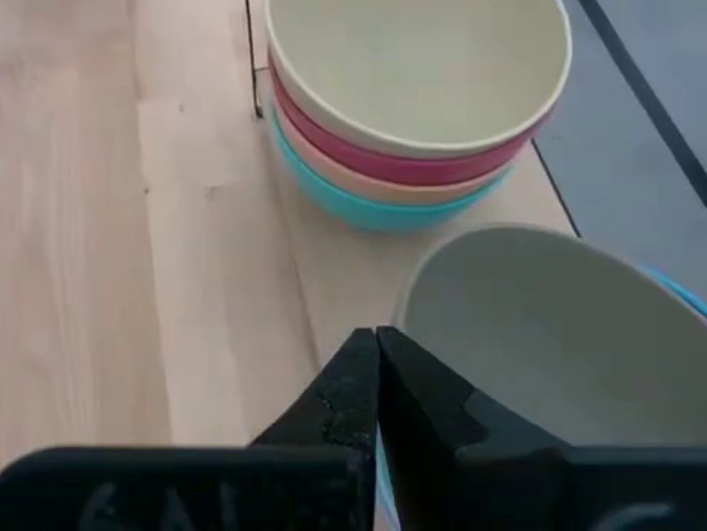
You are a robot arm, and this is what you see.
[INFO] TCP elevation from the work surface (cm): 23
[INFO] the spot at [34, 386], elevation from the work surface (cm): 0
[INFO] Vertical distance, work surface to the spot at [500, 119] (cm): 13
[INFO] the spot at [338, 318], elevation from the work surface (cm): 4
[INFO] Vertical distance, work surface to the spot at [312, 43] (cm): 14
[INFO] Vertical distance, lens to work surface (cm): 33
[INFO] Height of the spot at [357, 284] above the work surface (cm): 4
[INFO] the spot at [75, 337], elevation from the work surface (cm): 0
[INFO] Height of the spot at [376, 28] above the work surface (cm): 13
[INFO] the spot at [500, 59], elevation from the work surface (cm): 14
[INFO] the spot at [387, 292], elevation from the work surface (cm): 4
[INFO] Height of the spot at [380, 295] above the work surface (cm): 4
